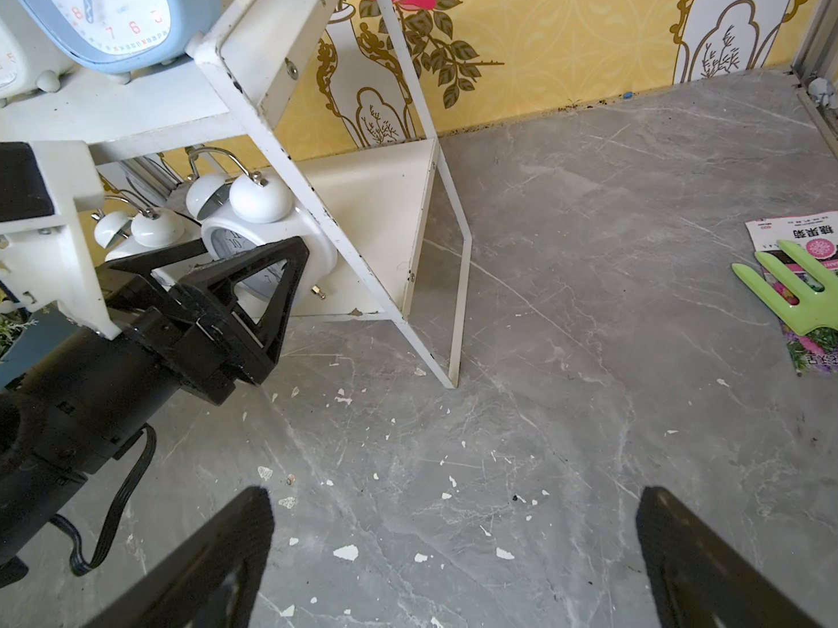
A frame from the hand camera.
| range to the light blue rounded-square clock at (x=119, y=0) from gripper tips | 27.4cm |
